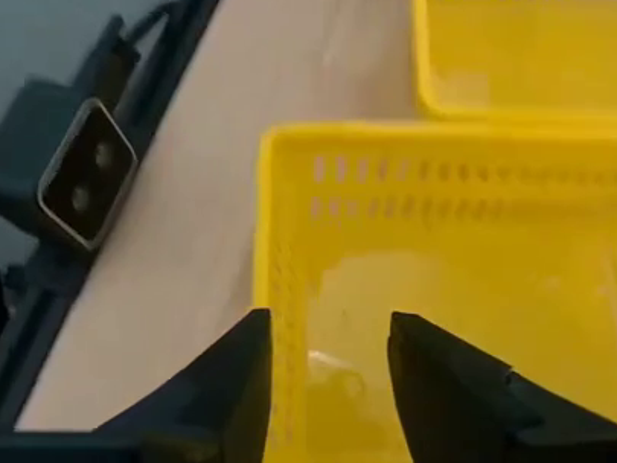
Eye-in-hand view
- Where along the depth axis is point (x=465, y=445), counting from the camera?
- Around 2.8 inches.
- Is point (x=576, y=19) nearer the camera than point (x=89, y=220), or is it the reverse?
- Point (x=89, y=220).
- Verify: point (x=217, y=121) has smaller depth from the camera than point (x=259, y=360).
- No.
